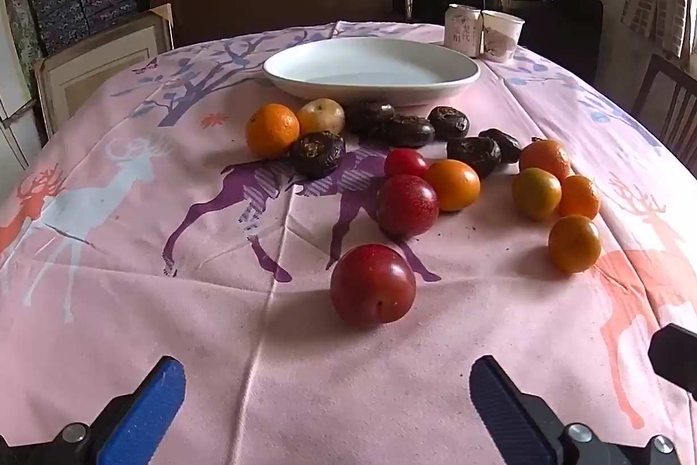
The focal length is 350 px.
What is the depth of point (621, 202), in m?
0.228
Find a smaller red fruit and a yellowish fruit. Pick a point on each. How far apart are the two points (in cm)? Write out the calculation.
Smaller red fruit: pixel (406, 163), depth ≈ 23.0 cm
Yellowish fruit: pixel (321, 116), depth ≈ 27.1 cm
Difference in the image plane ≈ 7.9 cm
Depth difference = 27.1 − 23.0 = 4.1 cm
Straight-line distance = √(difference in the image plane² + depth difference²) = √(7.9² + 4.1²) = 8.9 cm
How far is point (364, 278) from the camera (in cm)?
15.2
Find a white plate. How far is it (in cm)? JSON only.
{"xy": [371, 86], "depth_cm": 27.4}
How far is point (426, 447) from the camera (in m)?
0.125
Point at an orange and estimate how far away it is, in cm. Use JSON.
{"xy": [453, 184], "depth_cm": 20.9}
